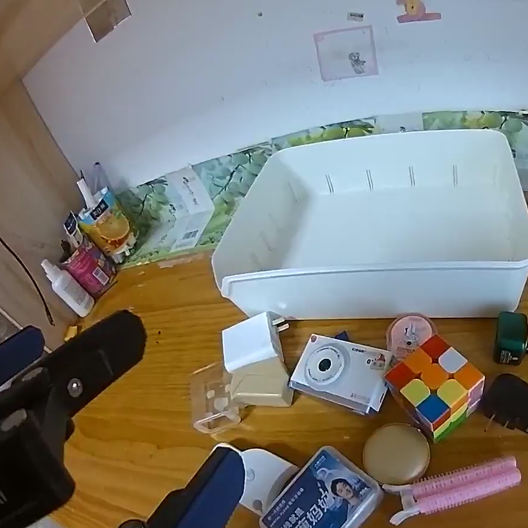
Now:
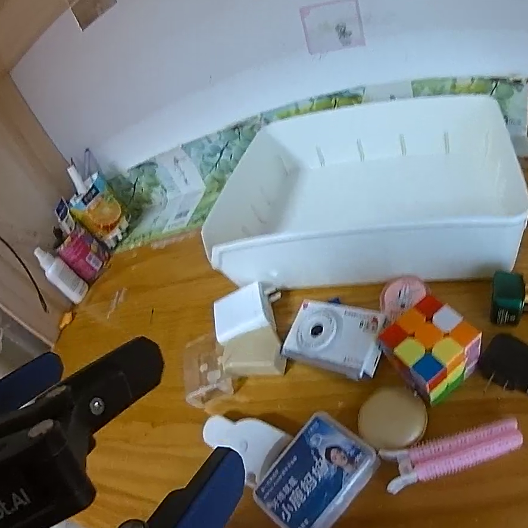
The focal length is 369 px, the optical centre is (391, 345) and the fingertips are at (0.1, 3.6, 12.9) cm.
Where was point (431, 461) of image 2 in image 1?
[433, 496]
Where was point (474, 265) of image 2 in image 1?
[480, 305]
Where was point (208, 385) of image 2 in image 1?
[215, 412]
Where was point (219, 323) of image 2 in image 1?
[227, 351]
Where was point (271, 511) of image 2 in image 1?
out of view
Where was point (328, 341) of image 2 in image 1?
[335, 376]
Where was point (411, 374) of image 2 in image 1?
[415, 412]
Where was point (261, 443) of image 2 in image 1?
[268, 473]
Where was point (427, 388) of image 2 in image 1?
[431, 427]
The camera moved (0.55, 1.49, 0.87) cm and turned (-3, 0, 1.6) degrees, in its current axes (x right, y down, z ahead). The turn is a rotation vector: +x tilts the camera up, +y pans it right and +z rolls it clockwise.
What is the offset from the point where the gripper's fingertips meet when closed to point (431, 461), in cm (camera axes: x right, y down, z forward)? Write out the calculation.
Same point in image 1: (433, 496)
Lens distortion: too large to triangulate
Estimated depth ≈ 24.5 cm
Right of the camera ≈ 2.8 cm
Down from the camera ≈ 8.1 cm
Offset = (right, down, depth) − fingertips = (2.8, 8.1, 24.5) − (0.1, 3.6, 12.9) = (2.7, 4.5, 11.6) cm
Between the fingers? no
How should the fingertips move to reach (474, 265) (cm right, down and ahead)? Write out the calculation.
Same point in image 1: (480, 305)
Lens distortion: too large to triangulate
Estimated depth ≈ 31.2 cm
Right of the camera ≈ 7.3 cm
Down from the camera ≈ -7.0 cm
Offset = (right, down, depth) − fingertips = (7.3, -7.0, 31.2) − (0.1, 3.6, 12.9) = (7.2, -10.6, 18.3) cm
Between the fingers? no
